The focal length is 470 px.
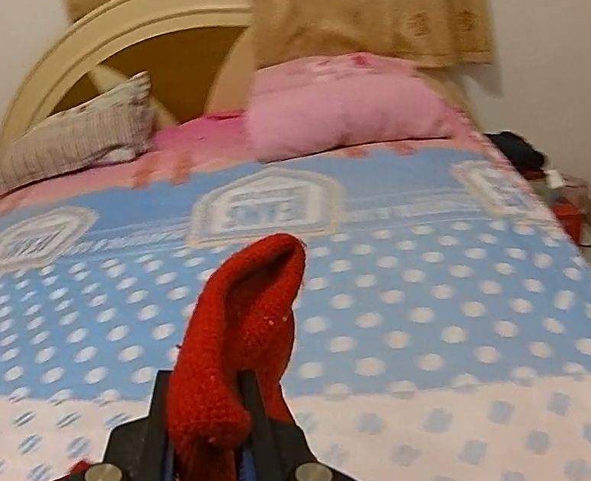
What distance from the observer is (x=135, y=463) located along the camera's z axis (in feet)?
0.260

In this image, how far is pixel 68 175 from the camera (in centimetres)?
144.6

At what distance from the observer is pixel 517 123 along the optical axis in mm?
1675

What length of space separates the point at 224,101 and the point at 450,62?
826 millimetres

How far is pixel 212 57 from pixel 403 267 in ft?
3.844

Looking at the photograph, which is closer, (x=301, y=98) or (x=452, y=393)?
(x=452, y=393)

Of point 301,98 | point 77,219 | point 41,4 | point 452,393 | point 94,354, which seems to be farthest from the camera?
point 41,4

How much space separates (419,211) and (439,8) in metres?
0.979

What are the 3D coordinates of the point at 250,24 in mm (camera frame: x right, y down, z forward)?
(-129, -744, 1494)

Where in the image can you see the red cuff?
(250,303)

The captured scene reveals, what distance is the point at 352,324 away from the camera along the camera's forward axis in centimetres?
61.6

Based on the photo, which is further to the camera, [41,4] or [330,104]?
[41,4]

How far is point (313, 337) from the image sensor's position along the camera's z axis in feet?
1.984

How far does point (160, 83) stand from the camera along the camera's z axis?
160.5cm

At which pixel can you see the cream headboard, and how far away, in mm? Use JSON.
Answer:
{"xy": [120, 21], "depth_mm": 1488}

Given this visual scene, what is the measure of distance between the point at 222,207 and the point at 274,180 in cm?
15.3

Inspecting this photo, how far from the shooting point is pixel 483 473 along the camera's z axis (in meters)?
0.391

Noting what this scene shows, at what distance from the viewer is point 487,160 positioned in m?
1.079

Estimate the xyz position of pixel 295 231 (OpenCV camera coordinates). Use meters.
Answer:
(0.000, -0.017, 0.860)
